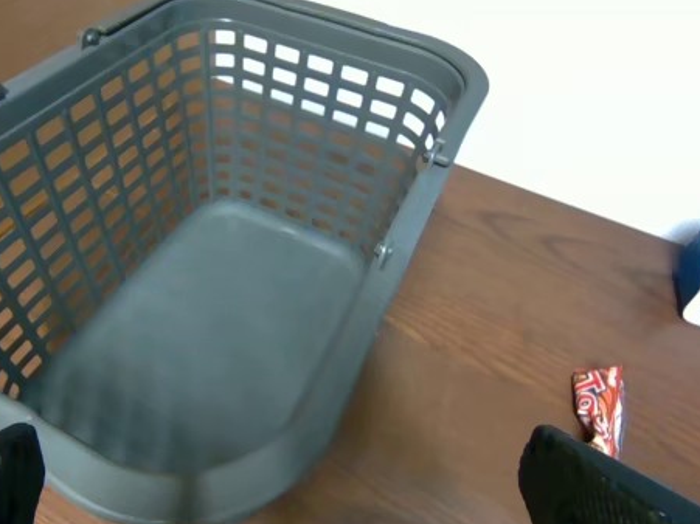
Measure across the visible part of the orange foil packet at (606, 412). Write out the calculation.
Physical size ≈ 4.3 cm
Edge pixels: (576, 412), (623, 412)
Apparent size = 623 - 576 = 47 px
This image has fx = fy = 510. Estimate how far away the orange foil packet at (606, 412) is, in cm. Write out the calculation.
Depth = focal length × physical size / apparent size = 510 × 4.3 / 47 = 46.7 cm
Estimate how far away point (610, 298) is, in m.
0.61
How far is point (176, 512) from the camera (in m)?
0.17
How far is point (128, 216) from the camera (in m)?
0.51
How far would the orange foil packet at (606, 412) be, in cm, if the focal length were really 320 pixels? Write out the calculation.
Depth = focal length × physical size / apparent size = 320 × 4.3 / 47 = 29.3 cm
